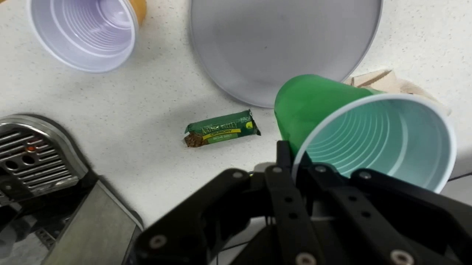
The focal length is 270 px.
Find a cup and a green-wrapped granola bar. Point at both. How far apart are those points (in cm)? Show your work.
Cup: pixel (313, 99), depth ≈ 15.8 cm
Green-wrapped granola bar: pixel (222, 129), depth ≈ 45.5 cm
Difference across the image ≈ 7.1 cm
Depth difference = 45.5 - 15.8 = 29.7 cm
Total distance = √(difference across the image² + depth difference²) = √(7.1² + 29.7²) = 30.5 cm
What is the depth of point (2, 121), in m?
0.41
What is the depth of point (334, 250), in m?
0.08
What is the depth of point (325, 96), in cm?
15.1
